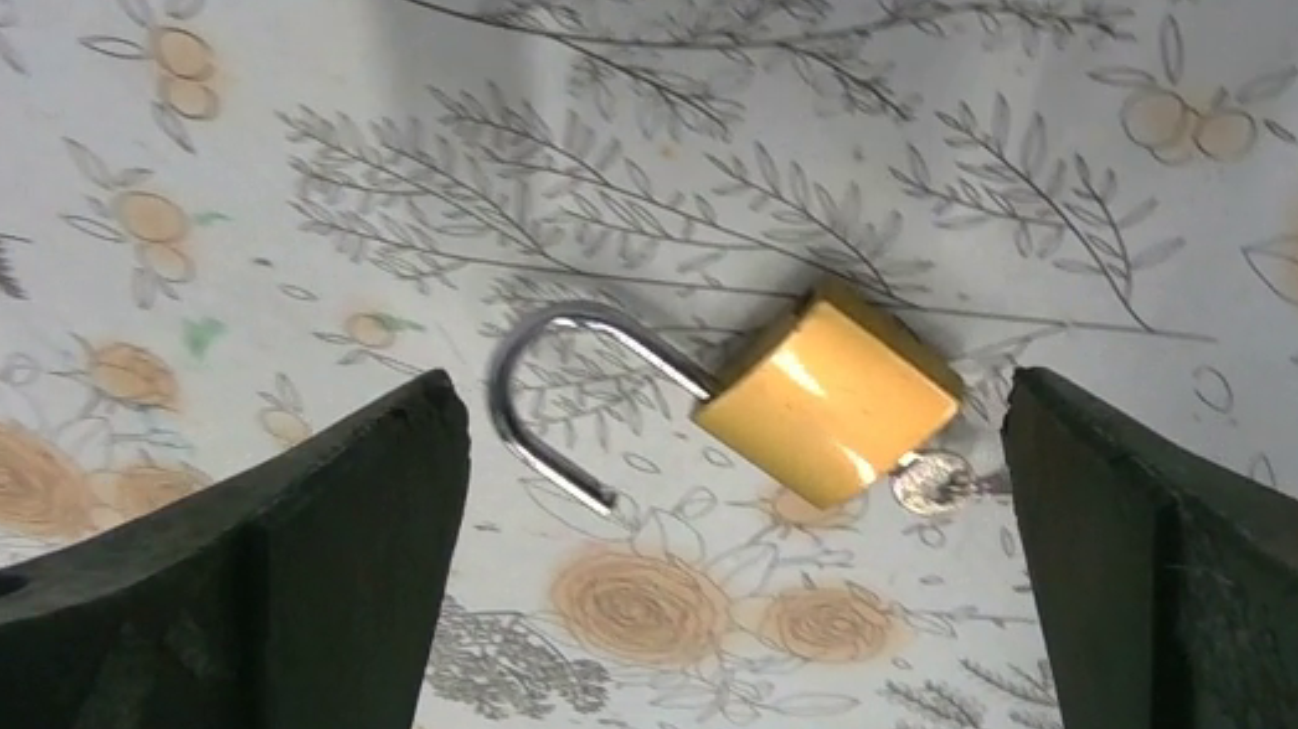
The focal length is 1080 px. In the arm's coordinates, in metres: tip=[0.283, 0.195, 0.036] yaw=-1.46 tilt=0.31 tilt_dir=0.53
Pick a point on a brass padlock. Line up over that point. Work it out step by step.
Brass padlock: pixel (835, 395)
Spot straight below the gripper: (762, 251)
Error right in the image ≈ 0.014 m
Error up in the image ≈ -0.021 m
Image right, in the arm's axes = (cos(yaw), sin(yaw)) = (cos(-1.46), sin(-1.46)) = (0.111, -0.994)
Image up, in the arm's axes = (-sin(yaw), cos(yaw)) = (0.994, 0.111)
Move = error right × image right + error up × image up = 0.014 × (0.111, -0.994) + (-0.021) × (0.994, 0.111) = (-0.019, -0.016) m
Target = tip + move = (0.283, 0.195) + (-0.019, -0.016) = (0.264, 0.179) m
Distance to move = √((-0.019)² + (-0.016)²) = 0.025 m
Lined up before moving (within 0.02 m)? 0.025 ≥ 0.02, so no
